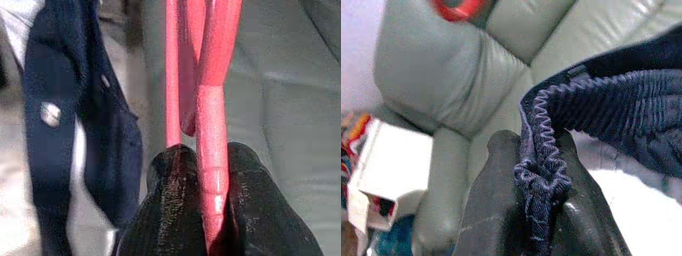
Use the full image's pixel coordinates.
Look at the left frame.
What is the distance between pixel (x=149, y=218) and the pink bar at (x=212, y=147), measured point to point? about 19 mm
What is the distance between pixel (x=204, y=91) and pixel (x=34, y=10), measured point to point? about 223 mm
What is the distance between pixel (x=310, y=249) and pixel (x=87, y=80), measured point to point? about 209 mm
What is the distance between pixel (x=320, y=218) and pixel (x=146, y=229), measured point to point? about 550 mm
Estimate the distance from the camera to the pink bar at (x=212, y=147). about 68 mm
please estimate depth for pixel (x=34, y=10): about 249 mm
